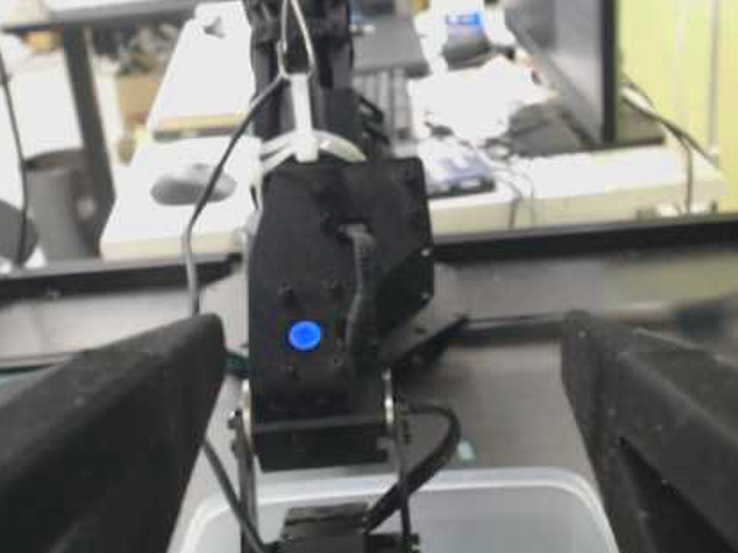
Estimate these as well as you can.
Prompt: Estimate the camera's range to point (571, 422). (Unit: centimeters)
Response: 70.5cm.

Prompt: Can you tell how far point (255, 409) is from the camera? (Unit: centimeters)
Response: 40.0cm.

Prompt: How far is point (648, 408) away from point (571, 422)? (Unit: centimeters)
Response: 60.0cm.

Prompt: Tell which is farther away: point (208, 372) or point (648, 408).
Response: Point (208, 372).

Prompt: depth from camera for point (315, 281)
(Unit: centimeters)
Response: 41.4cm.

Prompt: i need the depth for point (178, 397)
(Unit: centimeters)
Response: 13.5cm.

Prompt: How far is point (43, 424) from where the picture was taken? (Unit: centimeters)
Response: 10.2cm.

